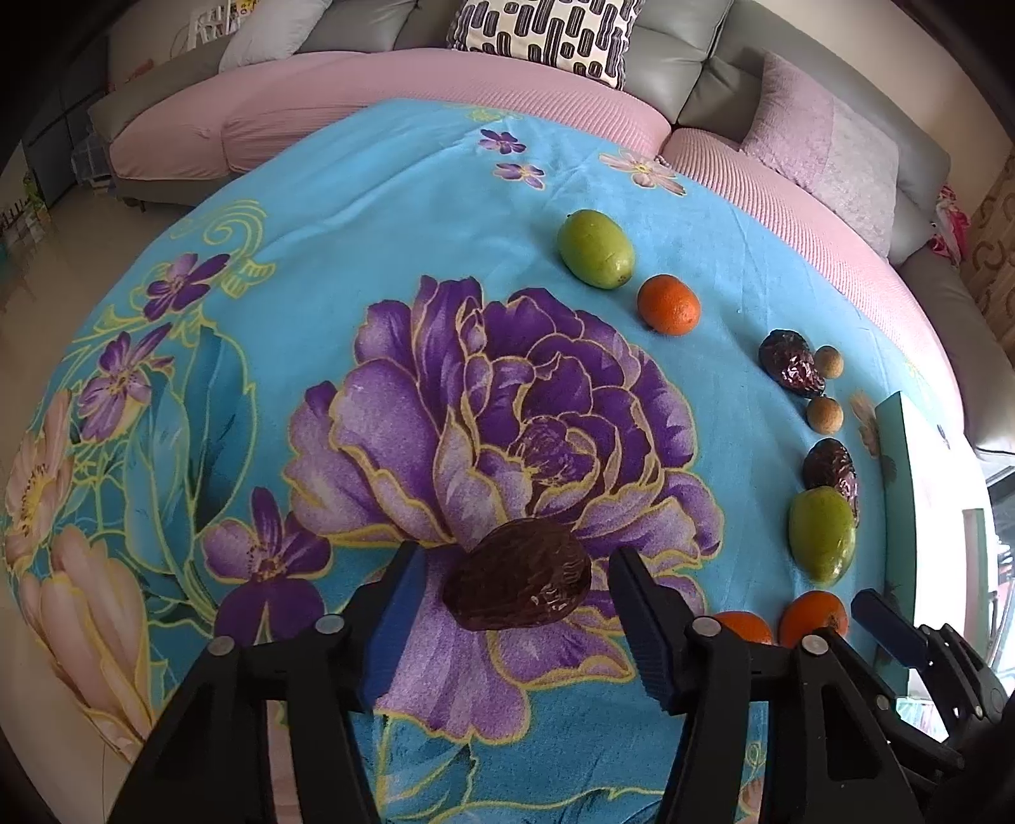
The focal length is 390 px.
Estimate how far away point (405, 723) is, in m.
0.096
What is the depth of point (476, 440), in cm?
13.9
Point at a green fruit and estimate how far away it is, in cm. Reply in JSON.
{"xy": [597, 250], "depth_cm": 17.8}
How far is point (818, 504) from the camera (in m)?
0.137
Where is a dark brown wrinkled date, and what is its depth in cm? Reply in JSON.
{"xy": [526, 573], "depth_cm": 10.2}
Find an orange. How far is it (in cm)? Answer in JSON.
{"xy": [667, 304], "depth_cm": 17.5}
